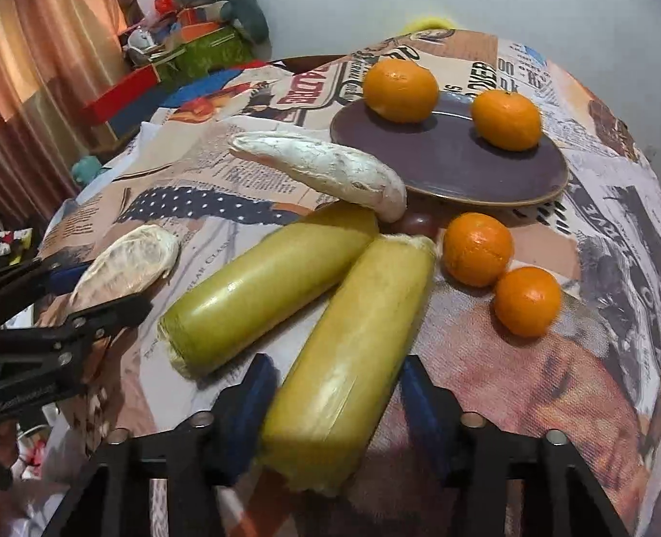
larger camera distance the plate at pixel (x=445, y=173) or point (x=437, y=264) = plate at pixel (x=445, y=173)
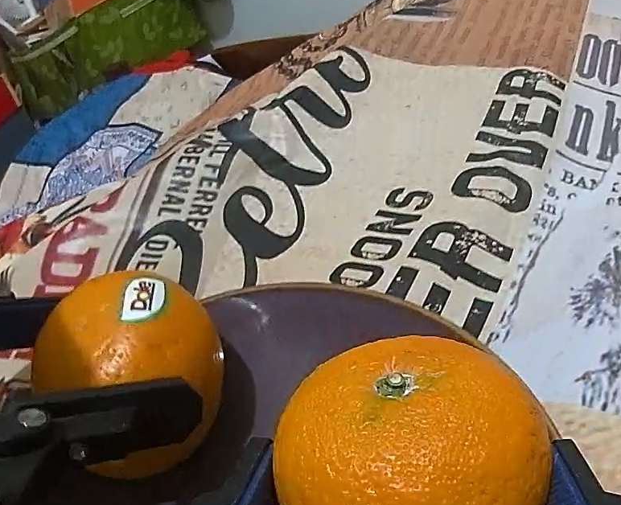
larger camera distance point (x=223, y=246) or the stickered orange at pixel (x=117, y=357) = point (x=223, y=246)
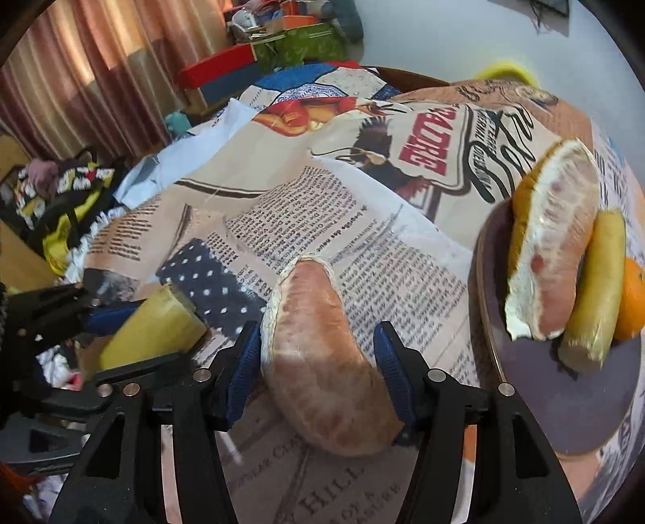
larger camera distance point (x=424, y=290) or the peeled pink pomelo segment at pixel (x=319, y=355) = point (x=424, y=290)
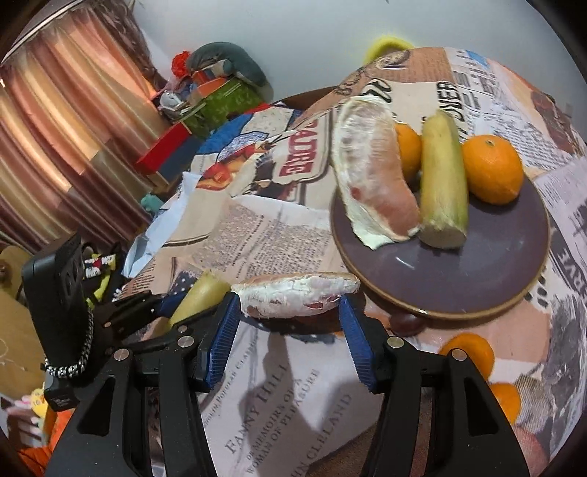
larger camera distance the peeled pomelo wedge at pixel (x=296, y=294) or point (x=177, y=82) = point (x=177, y=82)
